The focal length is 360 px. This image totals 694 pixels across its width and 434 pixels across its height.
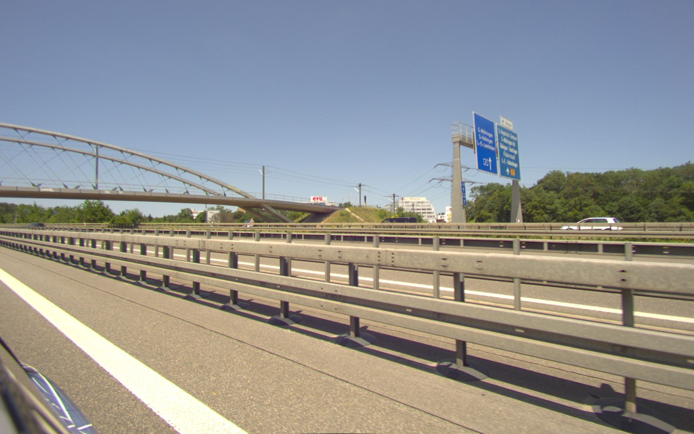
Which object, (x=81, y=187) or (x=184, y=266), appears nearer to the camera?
(x=184, y=266)

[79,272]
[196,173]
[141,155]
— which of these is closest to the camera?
[79,272]

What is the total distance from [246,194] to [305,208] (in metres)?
14.8

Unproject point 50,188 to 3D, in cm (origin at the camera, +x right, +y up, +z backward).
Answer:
(-4705, 419, -5830)

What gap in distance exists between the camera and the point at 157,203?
66979mm

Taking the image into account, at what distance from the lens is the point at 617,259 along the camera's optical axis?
253cm

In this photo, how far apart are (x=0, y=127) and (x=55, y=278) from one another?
5414 cm

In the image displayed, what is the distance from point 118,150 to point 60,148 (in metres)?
11.6

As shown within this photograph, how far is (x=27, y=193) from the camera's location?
4784 centimetres

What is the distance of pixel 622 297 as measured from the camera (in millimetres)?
2641

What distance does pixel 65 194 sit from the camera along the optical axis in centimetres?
5043

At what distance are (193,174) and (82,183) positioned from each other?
15.9 meters

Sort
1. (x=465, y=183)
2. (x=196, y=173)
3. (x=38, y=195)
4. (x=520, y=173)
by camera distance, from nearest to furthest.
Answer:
1. (x=465, y=183)
2. (x=520, y=173)
3. (x=38, y=195)
4. (x=196, y=173)

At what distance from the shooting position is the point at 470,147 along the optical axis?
30229 millimetres

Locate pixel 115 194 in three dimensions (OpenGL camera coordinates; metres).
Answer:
(-33.96, 3.18, -54.18)

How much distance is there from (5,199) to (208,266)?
62.3m

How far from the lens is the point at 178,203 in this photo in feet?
226

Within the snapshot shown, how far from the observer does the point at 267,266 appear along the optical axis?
40.3ft

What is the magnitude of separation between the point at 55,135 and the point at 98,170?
8156 millimetres

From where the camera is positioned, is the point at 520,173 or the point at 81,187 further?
the point at 81,187

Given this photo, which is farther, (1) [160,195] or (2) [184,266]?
(1) [160,195]

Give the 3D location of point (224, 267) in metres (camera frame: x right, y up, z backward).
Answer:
(-3.99, -1.71, -12.33)

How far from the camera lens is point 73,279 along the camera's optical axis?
9.49m
